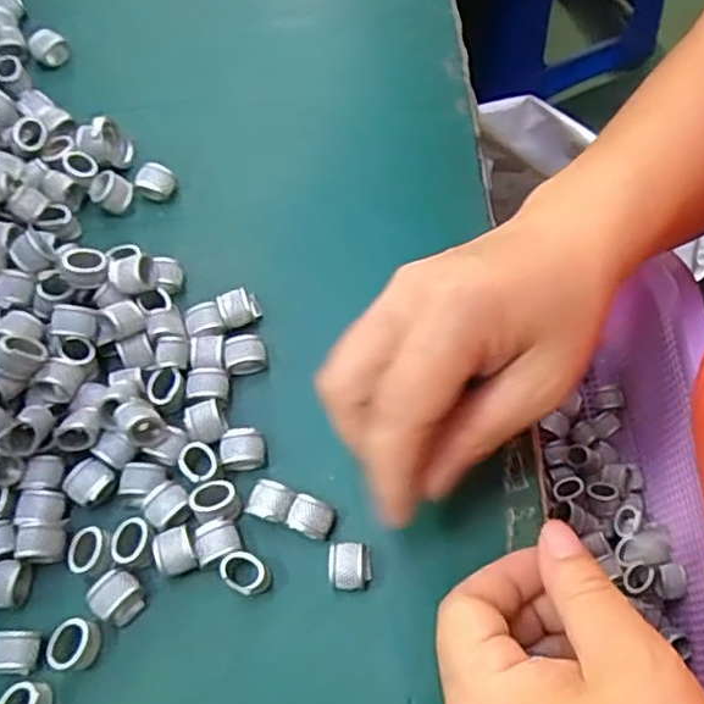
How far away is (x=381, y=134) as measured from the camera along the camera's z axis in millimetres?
360

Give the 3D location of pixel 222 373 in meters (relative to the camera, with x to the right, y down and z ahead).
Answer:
(-0.049, 0.009, 0.304)

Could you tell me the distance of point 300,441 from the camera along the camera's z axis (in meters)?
0.301

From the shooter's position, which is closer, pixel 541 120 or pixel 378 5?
pixel 378 5

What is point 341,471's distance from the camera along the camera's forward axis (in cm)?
29.2

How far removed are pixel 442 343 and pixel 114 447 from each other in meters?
0.142

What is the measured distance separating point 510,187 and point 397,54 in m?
0.365

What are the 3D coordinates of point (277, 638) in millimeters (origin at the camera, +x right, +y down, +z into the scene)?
(-24, 103, 265)

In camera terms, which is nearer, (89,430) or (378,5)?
(89,430)

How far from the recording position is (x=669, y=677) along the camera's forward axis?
0.180 metres

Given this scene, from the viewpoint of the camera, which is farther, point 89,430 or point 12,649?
point 89,430

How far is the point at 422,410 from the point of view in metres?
0.227

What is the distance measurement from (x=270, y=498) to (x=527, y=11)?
40.00 inches

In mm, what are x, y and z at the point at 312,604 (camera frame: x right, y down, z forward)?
(-12, 93, 270)

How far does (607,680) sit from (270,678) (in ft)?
0.408

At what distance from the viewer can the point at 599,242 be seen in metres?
0.247

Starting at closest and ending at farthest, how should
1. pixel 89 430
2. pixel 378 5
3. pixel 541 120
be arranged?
pixel 89 430, pixel 378 5, pixel 541 120

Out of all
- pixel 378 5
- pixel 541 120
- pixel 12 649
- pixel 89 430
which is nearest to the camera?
pixel 12 649

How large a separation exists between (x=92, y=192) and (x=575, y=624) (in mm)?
274

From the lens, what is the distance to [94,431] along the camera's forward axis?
294 millimetres

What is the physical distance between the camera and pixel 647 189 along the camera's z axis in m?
0.259

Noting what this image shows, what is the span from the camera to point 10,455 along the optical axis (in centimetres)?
28.9

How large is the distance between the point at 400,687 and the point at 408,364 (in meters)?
0.116
